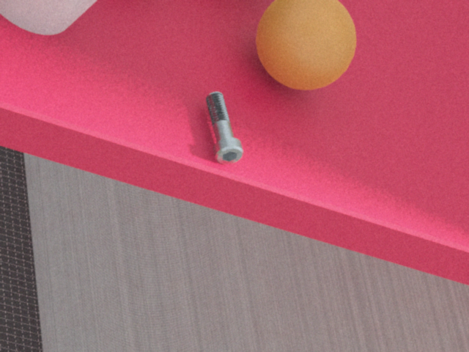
1. please estimate depth for point [87, 5]
Round it.
102 centimetres
2. Please tell me the depth of the bolt at [223, 130] as seen from the camera. Round it.
104 centimetres
3. So how far away from us is point [157, 330] in this picture? Round it.
175 centimetres
4. From the camera's point of view, is point [158, 141] more than 230 centimetres away? Return a boolean.
False
5. For this image, determine the depth of point [349, 37]. Round it.
109 centimetres
6. The ball at [305, 42] to the bolt at [223, 130], how far? Round it.
8 centimetres
